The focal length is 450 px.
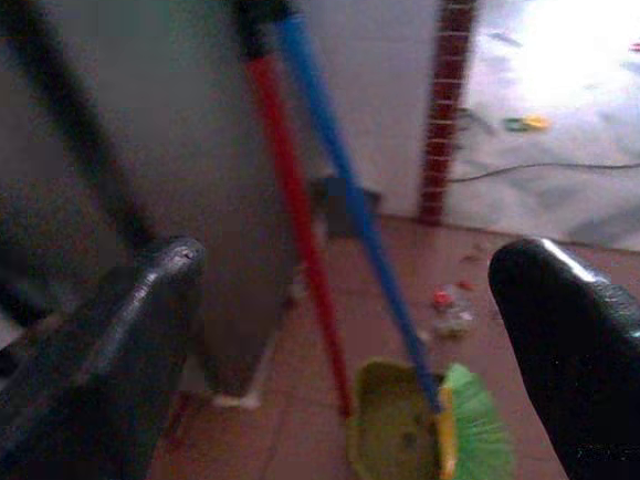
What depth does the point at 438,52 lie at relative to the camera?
0.942 m

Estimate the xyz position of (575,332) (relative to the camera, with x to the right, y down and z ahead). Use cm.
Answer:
(4.2, 1.5, 7.4)

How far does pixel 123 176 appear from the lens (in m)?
0.478

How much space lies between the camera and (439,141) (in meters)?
1.082

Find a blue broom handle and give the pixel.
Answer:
[365, 220]

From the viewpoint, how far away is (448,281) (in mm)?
1129

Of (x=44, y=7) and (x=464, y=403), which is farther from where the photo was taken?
(x=464, y=403)

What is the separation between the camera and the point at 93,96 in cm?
41.9

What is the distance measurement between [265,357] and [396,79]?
684 millimetres

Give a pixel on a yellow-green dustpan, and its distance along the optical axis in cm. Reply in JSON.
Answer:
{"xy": [387, 440], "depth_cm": 87.8}

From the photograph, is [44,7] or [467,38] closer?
[44,7]

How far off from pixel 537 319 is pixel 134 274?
0.243 feet

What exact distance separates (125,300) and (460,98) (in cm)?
104.0

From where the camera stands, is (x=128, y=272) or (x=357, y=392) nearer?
(x=128, y=272)

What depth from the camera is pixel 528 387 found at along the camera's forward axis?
9.0 cm

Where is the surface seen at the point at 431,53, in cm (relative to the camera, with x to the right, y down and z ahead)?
(23.8, -39.8, 95.4)

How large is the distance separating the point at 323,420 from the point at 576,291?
921mm

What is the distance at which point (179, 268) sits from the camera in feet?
0.286

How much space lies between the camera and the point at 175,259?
0.087 m

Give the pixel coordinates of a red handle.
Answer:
(301, 219)
